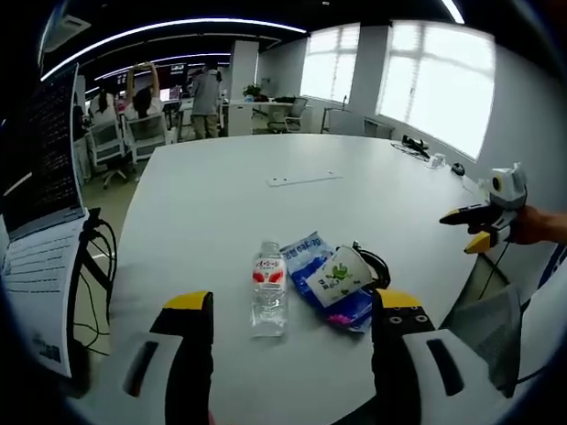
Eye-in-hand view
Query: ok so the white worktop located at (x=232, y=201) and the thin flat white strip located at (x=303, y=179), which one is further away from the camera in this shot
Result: The thin flat white strip.
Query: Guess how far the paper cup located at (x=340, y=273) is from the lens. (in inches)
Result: Roughly 9.6 inches.
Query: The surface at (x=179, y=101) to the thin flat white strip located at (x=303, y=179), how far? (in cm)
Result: Roughly 310.5 centimetres.
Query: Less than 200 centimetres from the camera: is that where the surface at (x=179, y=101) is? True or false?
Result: False.
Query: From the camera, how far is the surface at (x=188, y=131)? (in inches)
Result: Roughly 106.8 inches.
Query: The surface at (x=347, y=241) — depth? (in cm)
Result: Roughly 41.8 centimetres.
